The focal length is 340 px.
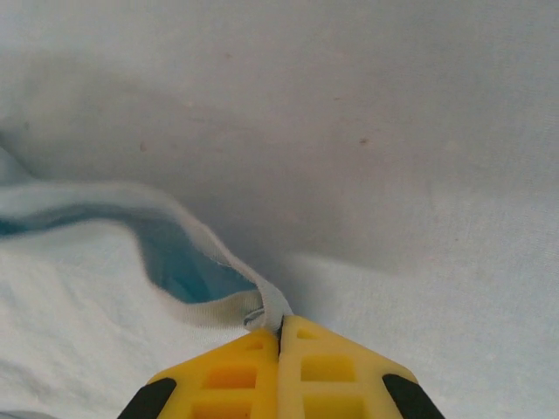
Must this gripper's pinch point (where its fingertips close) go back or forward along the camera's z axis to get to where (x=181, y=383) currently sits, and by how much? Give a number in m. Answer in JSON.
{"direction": "back", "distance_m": 0.030}

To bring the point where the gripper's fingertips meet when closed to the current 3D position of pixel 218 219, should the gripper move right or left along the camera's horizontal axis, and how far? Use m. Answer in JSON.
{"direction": "left", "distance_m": 0.021}

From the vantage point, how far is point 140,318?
0.139 m

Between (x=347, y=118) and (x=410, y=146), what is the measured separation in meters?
0.019

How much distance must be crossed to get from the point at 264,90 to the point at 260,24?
0.017 m

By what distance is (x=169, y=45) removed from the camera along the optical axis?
3.99 inches

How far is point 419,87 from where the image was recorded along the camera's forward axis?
87 millimetres

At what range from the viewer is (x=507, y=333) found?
10.4cm

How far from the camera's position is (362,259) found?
4.29 inches

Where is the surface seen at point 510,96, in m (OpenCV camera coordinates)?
(0.057, -0.028, 0.082)

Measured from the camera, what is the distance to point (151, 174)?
12.0cm

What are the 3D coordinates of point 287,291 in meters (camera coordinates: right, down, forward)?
(0.004, 0.029, 0.121)

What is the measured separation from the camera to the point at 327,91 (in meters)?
0.094

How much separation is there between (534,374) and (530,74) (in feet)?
0.294

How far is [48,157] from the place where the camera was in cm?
13.0

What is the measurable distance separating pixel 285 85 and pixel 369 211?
0.145ft

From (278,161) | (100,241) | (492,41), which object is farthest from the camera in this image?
(100,241)

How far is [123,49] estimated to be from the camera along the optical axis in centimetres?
10.6

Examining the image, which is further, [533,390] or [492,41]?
[533,390]

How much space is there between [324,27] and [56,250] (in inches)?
4.92

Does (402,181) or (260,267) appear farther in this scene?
(260,267)

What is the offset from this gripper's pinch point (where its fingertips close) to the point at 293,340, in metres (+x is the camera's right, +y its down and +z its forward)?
(0.003, -0.005, -0.014)

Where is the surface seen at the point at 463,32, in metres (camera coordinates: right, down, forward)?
(0.045, -0.042, 0.081)

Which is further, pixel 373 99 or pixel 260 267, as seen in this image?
pixel 260 267

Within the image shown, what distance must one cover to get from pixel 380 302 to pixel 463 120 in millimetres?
61

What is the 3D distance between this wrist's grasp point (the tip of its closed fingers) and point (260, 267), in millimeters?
32

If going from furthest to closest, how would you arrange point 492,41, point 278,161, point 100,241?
1. point 100,241
2. point 278,161
3. point 492,41
